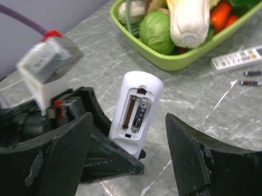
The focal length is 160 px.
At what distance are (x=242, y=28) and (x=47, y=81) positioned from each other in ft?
1.66

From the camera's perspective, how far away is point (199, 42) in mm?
312

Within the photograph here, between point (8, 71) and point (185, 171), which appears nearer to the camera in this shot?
point (185, 171)

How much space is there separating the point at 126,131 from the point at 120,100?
3.7 centimetres

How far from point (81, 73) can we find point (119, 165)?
1.066ft

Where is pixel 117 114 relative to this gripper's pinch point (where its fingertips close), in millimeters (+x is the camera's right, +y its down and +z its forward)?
(-14, 1, 38)

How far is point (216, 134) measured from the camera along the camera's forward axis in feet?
1.05

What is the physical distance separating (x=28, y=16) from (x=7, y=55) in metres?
0.14

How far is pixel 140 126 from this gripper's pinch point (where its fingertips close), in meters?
0.04

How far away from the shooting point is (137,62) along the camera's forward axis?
435 mm

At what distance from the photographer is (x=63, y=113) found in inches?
6.23

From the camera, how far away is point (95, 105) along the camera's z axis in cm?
20.4

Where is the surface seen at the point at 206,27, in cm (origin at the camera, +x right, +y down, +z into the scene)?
(13.4, -12.9, 29.4)

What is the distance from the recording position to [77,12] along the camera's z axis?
0.57 metres

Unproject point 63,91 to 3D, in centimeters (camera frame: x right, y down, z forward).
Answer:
(-8.0, -0.7, 18.2)

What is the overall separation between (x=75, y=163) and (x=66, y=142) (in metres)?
0.02

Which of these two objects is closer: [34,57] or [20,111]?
[34,57]

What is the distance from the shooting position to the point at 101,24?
1.754 ft

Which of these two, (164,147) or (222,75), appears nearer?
(164,147)

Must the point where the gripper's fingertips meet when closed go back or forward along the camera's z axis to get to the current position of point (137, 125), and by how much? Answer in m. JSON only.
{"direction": "forward", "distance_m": 0.035}

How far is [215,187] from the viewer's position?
0.06 m

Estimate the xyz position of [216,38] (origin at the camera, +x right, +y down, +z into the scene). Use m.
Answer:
(0.170, -0.122, 0.329)

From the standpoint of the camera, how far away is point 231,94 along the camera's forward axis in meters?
0.35

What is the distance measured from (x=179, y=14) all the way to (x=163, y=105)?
0.615 ft

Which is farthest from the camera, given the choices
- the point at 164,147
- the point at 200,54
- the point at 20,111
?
the point at 200,54

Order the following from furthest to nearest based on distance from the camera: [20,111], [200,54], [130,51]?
1. [130,51]
2. [200,54]
3. [20,111]

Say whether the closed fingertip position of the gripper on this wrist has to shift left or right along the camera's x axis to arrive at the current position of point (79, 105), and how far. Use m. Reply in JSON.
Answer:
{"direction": "left", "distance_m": 0.051}
